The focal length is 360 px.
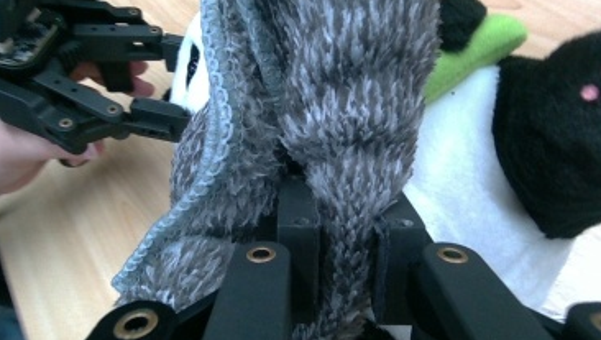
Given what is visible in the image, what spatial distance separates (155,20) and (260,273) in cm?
37.8

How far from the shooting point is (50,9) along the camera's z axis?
21.7 centimetres

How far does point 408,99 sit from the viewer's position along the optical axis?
8.1 centimetres

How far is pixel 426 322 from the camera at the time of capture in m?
0.069

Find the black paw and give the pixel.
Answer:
(583,128)

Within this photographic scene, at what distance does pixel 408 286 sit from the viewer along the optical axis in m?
0.076

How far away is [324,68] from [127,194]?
0.870ft

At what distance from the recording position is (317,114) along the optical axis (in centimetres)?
8.1

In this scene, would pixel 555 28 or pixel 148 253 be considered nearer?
pixel 148 253

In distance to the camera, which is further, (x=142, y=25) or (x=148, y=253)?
(x=142, y=25)

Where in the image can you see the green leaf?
(477, 50)

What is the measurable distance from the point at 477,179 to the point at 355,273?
6.9cm

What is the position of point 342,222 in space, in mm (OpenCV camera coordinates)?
(9, 12, 80)

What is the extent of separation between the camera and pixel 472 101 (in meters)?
0.125

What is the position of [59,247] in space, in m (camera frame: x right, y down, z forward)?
(-0.204, 0.066, 0.302)

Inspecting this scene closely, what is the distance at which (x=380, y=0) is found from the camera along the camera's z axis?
0.244 ft

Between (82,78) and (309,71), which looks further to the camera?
(82,78)

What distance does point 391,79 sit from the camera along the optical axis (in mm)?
79

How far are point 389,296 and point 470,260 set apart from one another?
0.019 metres
